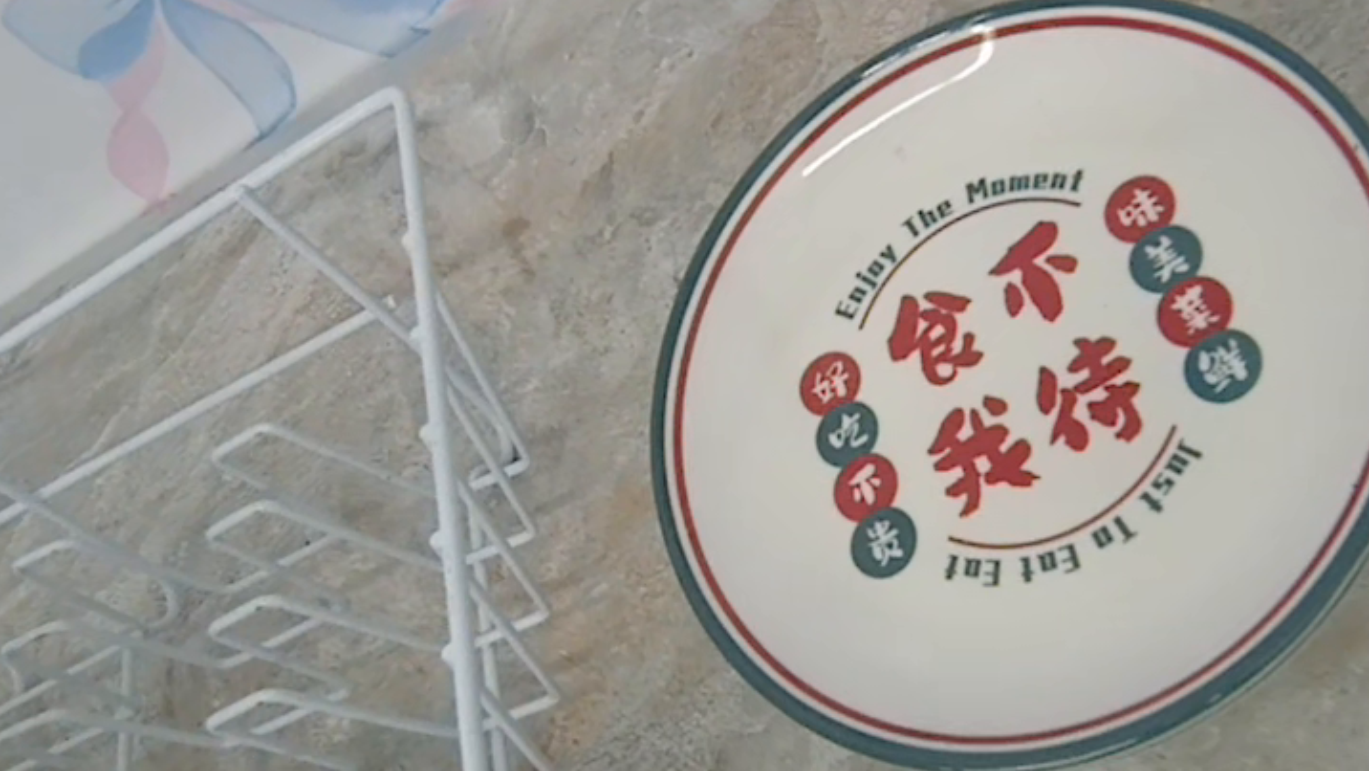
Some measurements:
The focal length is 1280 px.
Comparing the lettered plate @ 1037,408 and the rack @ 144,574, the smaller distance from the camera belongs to the lettered plate.
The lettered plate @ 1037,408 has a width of 19 centimetres.
